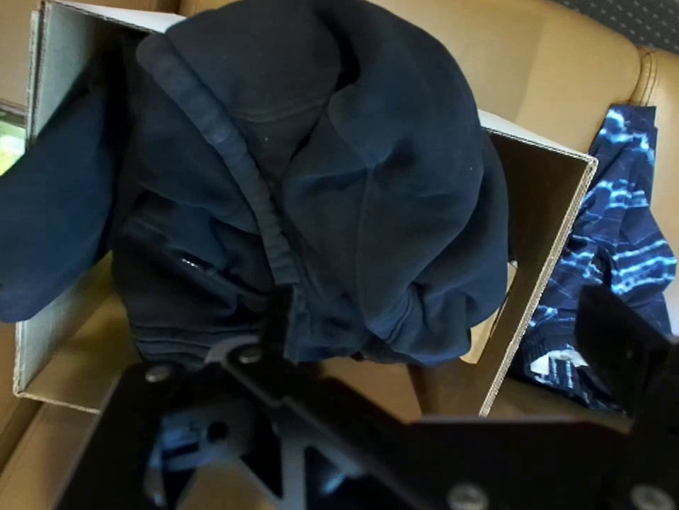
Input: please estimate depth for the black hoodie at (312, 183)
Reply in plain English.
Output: 0.346 m or so.
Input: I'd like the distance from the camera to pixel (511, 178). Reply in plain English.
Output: The depth is 0.455 m.
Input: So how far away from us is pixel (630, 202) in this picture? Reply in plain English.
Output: Approximately 0.694 m.
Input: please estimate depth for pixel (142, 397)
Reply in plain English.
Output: About 0.100 m from the camera.
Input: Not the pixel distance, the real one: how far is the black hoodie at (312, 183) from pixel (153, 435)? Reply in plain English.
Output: About 0.268 m.
